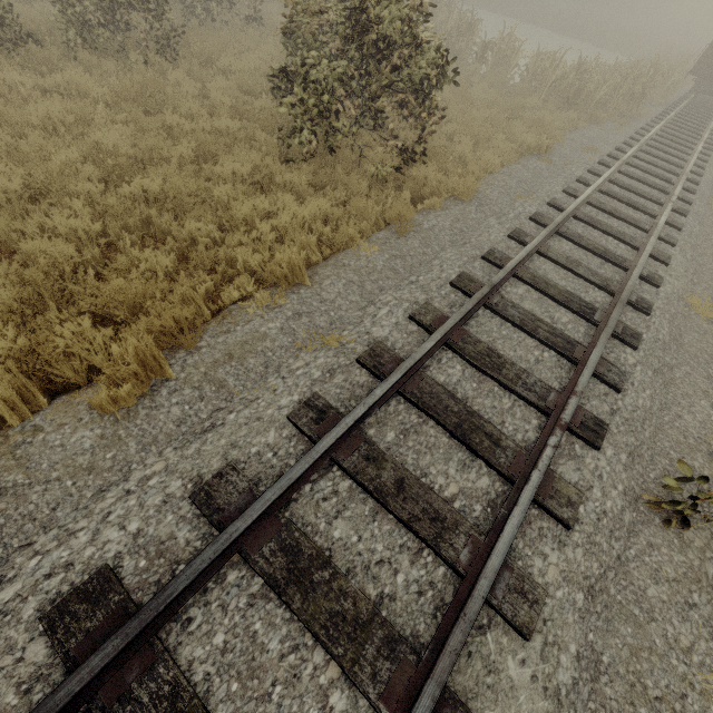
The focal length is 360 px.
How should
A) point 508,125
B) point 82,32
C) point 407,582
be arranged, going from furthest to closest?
point 508,125 → point 82,32 → point 407,582

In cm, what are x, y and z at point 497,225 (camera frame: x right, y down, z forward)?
(257, -239, 651)

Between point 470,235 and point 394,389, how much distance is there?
3.93 meters

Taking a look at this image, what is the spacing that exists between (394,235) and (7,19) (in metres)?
9.57

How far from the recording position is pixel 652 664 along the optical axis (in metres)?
2.76

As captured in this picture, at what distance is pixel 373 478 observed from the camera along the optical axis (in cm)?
304

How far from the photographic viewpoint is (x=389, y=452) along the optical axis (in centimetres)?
329

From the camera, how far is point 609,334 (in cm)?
464

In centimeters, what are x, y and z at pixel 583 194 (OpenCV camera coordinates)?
(479, -342, 753)

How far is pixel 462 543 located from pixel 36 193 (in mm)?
7607

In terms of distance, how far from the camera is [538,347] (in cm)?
459

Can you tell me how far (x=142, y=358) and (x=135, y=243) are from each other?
284cm

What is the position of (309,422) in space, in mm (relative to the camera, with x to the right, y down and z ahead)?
(-433, 606, 3258)

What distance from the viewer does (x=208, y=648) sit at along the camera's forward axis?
2230 mm

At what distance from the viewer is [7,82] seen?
22.7ft

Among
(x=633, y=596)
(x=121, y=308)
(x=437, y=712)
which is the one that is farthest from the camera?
(x=121, y=308)

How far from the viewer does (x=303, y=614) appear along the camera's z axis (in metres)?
2.38

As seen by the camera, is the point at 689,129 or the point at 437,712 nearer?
the point at 437,712

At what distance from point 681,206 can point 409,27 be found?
7919 mm

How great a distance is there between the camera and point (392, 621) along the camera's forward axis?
98.2 inches

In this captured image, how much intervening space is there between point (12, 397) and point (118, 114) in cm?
682

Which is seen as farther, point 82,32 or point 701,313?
point 82,32

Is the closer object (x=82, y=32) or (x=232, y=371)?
(x=232, y=371)
